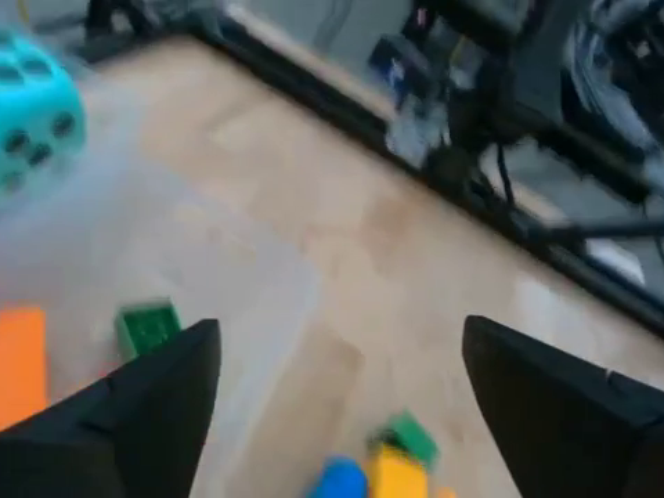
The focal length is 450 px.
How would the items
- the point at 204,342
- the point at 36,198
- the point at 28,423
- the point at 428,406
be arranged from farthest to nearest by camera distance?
the point at 428,406
the point at 36,198
the point at 204,342
the point at 28,423

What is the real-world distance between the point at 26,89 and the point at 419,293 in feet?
1.110

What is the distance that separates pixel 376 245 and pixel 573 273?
0.290 m

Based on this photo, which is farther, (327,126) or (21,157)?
(327,126)

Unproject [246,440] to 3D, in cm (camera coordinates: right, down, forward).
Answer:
(-5.0, 11.2, 25.6)

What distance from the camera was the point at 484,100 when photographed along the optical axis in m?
0.496

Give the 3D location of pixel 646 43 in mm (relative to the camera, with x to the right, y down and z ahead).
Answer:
(156, -102, 234)

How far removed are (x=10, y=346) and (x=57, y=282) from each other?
0.075m

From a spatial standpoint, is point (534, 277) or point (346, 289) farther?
point (534, 277)

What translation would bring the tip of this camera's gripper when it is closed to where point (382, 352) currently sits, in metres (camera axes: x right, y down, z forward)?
(0.037, 0.060, 0.244)

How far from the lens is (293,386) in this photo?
0.295 m

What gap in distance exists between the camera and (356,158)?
0.529 metres

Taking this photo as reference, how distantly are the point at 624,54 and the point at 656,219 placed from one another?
370mm

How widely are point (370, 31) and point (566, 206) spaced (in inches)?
118.27

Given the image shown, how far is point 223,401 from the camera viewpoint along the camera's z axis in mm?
265

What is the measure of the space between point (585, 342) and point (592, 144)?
0.465 metres

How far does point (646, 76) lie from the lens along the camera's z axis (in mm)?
236

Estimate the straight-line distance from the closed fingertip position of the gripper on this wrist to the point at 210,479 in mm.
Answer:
175

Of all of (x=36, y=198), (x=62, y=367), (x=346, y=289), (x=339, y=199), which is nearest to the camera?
(x=62, y=367)

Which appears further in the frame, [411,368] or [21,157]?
[411,368]

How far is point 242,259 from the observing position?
0.346 metres

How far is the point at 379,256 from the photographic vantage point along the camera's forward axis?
43.1cm

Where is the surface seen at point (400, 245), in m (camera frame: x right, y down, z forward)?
(0.068, -0.003, 0.459)

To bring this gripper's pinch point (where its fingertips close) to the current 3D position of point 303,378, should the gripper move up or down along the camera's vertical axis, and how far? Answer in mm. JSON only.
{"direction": "down", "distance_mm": 68}

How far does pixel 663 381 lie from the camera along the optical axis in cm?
52.6

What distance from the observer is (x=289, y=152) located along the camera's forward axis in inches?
18.60

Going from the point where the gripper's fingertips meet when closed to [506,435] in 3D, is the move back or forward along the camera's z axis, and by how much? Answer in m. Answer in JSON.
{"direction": "back", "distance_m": 0.019}
